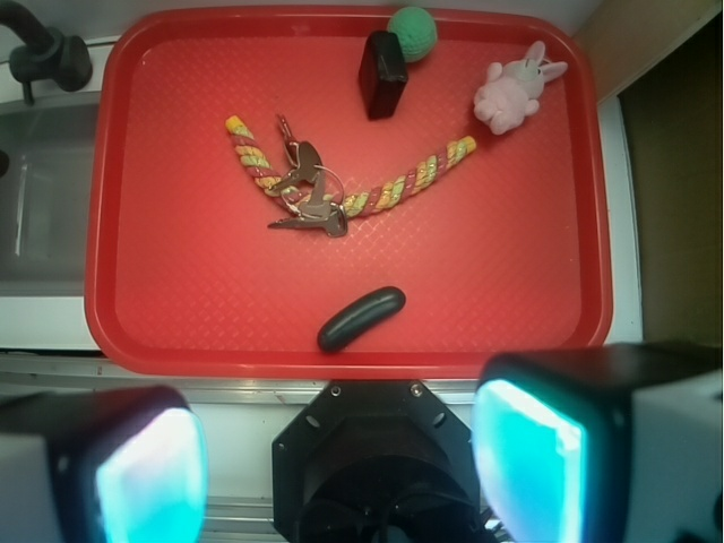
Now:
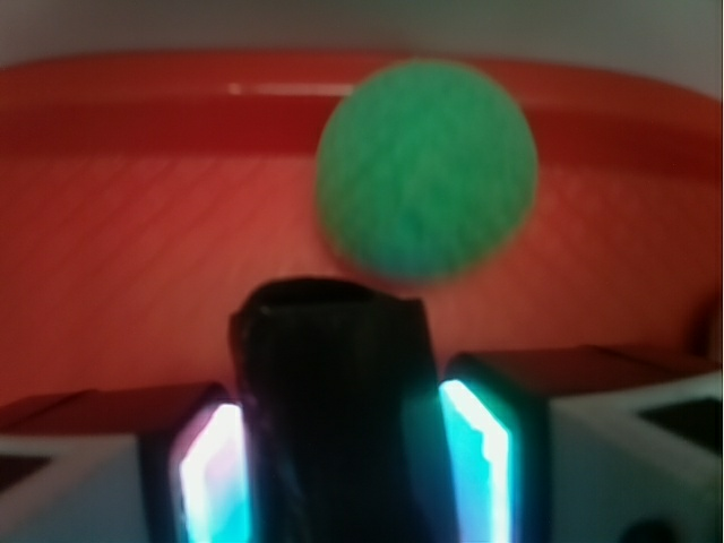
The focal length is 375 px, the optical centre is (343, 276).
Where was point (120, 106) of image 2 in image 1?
[329, 20]
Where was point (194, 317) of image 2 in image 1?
[348, 81]
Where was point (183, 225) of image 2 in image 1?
[343, 57]
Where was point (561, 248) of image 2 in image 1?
[454, 63]
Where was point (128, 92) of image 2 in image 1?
[333, 16]
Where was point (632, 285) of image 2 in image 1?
[476, 74]
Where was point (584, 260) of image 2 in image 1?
[461, 67]
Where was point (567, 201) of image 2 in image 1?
[455, 51]
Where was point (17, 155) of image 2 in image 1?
[287, 35]
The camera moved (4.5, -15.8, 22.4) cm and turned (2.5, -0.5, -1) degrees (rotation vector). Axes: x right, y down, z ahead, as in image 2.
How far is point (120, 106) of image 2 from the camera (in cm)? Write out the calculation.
Match in image 1: (329, 20)
Lens distortion: too large to triangulate
Depth ≈ 8.1 cm
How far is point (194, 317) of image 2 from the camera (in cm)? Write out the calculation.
Match in image 1: (348, 81)
Lens distortion: small
Corrected for the turn = (348, 81) rotated by (-2.5, 0.5, 1) degrees = (354, 101)
Disparity in y = 101 - 317 = -216 px
Pixels from centre = 101 - 276 = -175 px
Depth = (focal length * move down - pixels from centre * move ahead) / disparity = (375 * (-15.8) - (-175) * 22.4) / (-216) = (-5925 - (-3920)) / (-216) = -2005 / (-216) = 9.3 cm
